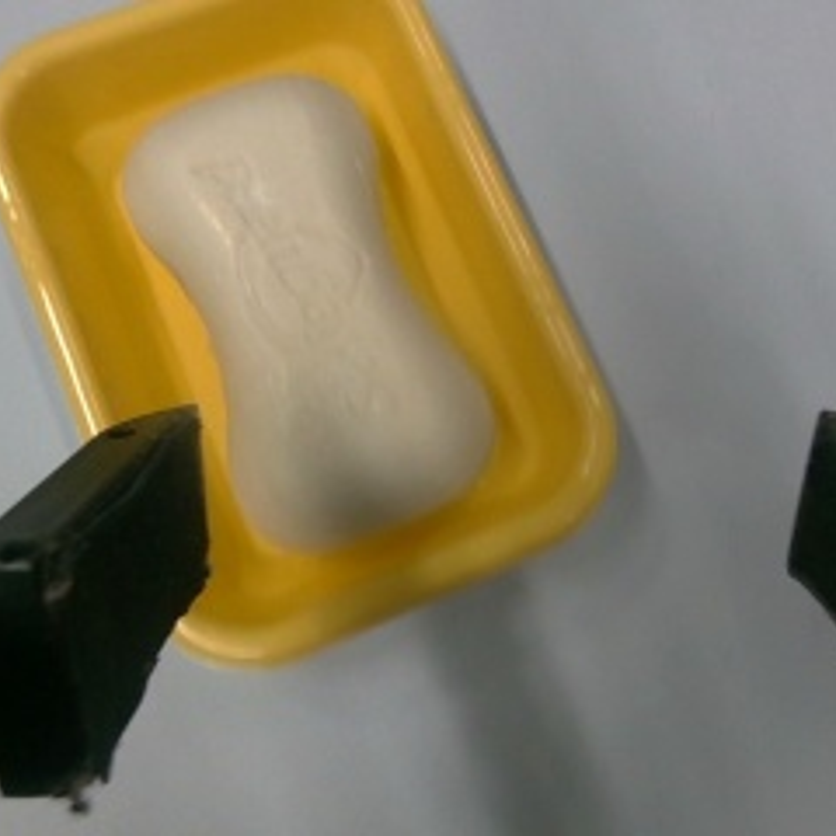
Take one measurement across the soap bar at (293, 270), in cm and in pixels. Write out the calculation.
Real size ≈ 8.5 cm
Opposite edges: (225, 93), (391, 525)
Size in pixels = √((391 − 225)² + (525 − 93)²) = 463 px
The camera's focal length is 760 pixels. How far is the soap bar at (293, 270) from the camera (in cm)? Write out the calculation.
Distance = focal length × real size / size in pixels = 760 × 8.5 / 463 = 14.0 cm
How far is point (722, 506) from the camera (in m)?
0.17
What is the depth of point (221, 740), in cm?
16.3
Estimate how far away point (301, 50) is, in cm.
16.4
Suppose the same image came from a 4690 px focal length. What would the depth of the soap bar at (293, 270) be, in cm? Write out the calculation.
Distance = focal length × real size / size in pixels = 4690 × 8.5 / 463 = 86.1 cm
